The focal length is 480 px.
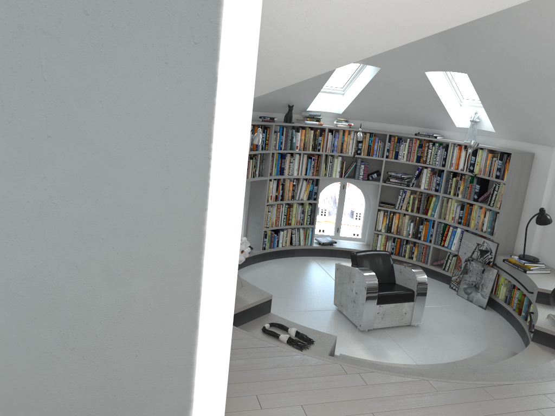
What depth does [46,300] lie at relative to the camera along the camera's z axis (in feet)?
6.59

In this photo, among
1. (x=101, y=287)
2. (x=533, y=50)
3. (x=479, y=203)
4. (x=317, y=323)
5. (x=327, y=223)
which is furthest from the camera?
(x=327, y=223)

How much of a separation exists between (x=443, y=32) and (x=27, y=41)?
15.0 feet

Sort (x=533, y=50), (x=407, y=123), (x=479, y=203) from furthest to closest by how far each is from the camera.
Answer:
(x=407, y=123), (x=479, y=203), (x=533, y=50)

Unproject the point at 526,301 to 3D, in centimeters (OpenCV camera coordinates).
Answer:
(291, 127, 563)

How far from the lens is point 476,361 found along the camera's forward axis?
459cm

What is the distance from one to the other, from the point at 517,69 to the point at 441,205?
8.49 ft

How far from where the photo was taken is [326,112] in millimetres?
7344

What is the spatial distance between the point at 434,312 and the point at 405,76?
3.06 m

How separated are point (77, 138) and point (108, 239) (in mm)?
436

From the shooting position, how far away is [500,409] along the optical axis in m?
3.01

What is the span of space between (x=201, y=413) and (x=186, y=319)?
0.51 m

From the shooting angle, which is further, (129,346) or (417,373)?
(417,373)

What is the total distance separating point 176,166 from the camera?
203cm

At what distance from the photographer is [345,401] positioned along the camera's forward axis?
2.93 metres

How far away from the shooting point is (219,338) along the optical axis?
228cm

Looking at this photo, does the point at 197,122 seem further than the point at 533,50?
No

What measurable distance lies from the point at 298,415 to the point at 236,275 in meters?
1.08

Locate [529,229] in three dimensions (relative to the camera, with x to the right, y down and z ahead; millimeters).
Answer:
(3251, 463, 6204)

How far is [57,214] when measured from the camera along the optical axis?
194 cm

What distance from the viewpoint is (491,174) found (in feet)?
21.0

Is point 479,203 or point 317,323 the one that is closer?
point 317,323

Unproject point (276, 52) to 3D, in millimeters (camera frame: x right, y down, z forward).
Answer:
(-6, -975, 3325)
